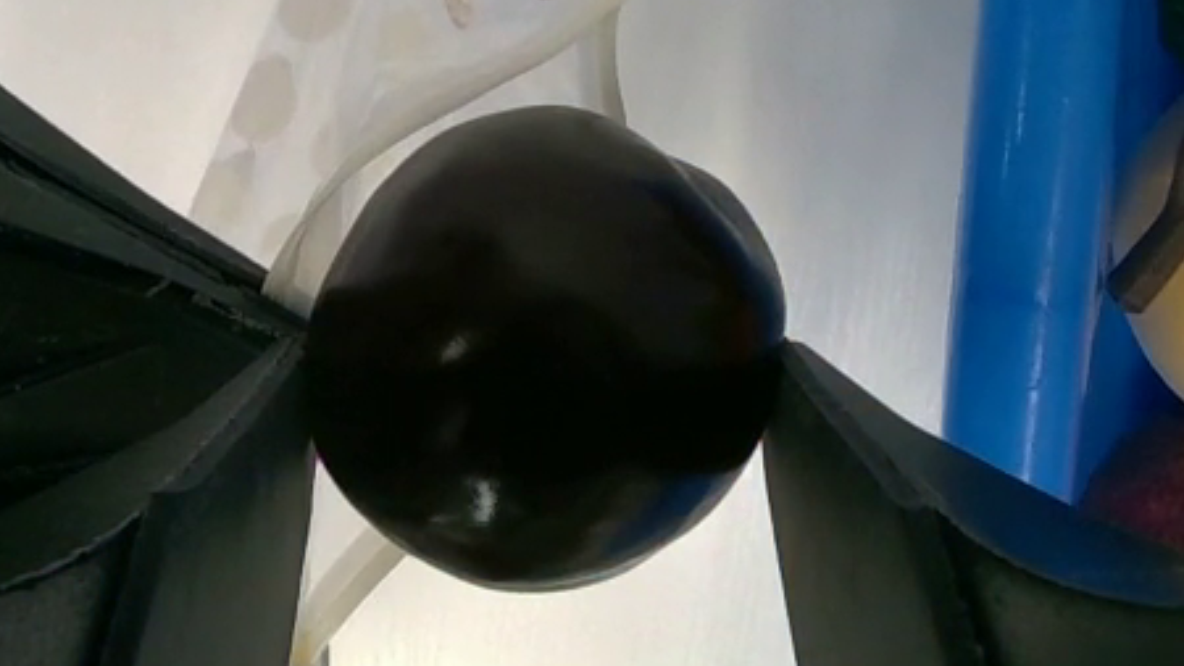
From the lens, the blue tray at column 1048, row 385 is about 0.143 m away.
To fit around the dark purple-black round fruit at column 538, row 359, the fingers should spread 0.059 m.
